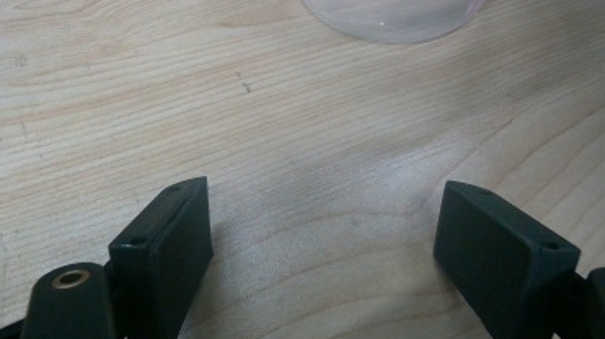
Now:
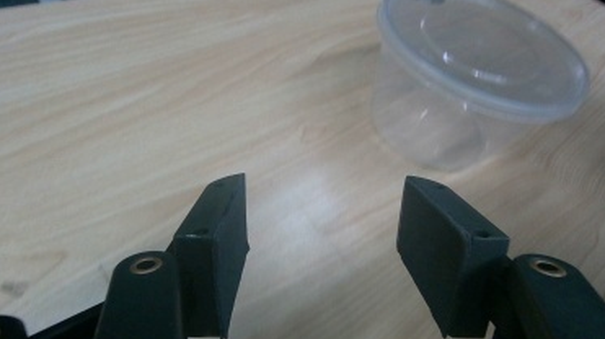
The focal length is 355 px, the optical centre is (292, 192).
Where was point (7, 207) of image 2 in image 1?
out of view
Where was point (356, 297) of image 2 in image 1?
[426, 26]
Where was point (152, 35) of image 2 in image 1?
out of view
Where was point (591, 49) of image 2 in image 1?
out of view
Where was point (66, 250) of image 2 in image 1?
out of view
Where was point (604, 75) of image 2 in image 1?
out of view
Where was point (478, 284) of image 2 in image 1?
on the gripper
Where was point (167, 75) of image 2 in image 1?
out of view
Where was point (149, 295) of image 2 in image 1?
on the gripper
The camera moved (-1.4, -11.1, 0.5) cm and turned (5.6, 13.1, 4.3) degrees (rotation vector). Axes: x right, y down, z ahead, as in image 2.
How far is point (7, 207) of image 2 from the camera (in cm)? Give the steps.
Same point in image 1: out of view, so can't triangulate
Estimated depth ≈ 16.2 cm
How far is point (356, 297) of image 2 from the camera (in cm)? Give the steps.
Same point in image 1: (426, 26)
Lens distortion: small
Corrected for the turn = (426, 26) rotated by (-5.6, -13.1, -4.3) degrees = (326, 68)
Parallax in y = 68 − 297 = -229 px
Pixels from centre = 68 − 192 = -124 px
Depth = (focal length × move down − pixels from centre × move ahead) / parallax = (355 × (-11.1) − (-124) × 0.5) / (-229) = (-3940.5 − (-62)) / (-229) = -3878.5 / (-229) = 16.9 cm
